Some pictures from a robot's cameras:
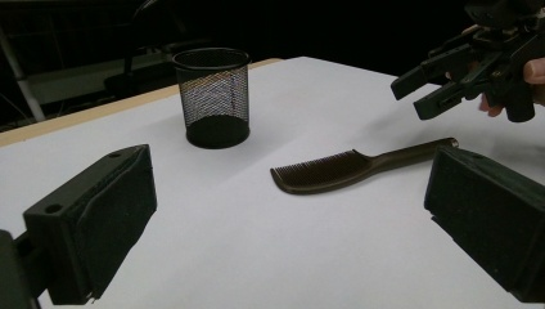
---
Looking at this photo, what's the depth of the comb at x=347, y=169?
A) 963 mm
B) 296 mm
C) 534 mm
B) 296 mm
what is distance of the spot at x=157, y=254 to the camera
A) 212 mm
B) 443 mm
A) 212 mm
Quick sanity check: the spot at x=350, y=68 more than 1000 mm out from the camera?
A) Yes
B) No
B) No
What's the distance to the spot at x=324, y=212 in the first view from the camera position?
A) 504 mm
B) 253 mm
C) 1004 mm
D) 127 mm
B) 253 mm
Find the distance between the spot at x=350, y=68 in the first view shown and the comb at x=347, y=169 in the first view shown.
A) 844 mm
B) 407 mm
B) 407 mm
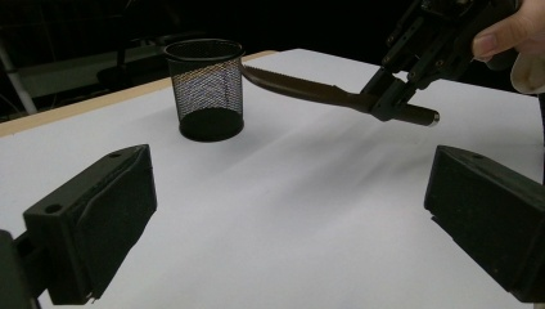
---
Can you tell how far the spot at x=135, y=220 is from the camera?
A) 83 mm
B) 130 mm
A) 83 mm
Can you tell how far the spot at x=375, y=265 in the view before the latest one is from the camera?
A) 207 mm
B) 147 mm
A) 207 mm
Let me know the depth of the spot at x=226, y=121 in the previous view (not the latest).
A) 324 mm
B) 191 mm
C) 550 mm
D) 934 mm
A) 324 mm
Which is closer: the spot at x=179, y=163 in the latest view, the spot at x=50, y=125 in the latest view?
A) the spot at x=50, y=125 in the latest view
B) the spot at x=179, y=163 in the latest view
B) the spot at x=179, y=163 in the latest view
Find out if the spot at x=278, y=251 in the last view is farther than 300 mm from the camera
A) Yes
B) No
B) No
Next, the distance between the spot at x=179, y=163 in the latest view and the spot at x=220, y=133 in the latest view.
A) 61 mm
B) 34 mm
A) 61 mm
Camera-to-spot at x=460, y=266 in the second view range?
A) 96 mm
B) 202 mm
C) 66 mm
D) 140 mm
B) 202 mm
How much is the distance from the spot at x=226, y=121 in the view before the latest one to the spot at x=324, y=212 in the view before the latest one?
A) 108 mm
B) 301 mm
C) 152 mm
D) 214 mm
C) 152 mm
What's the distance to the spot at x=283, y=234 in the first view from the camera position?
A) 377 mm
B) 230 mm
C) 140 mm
B) 230 mm
